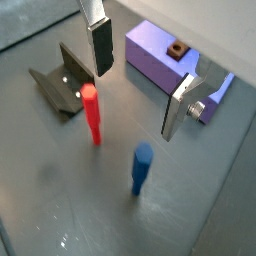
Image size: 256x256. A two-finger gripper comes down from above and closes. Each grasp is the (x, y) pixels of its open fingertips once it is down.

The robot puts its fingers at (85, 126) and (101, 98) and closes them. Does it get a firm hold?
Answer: Yes

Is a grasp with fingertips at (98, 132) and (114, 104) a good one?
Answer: No

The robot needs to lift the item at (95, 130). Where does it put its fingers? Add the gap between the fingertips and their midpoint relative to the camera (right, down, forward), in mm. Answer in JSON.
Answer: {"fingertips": [[77, 114], [105, 106]], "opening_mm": 44, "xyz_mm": [-52, -20, 245]}

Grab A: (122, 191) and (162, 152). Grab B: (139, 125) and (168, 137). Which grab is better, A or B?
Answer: A

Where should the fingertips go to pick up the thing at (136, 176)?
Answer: [[125, 161], [157, 174]]

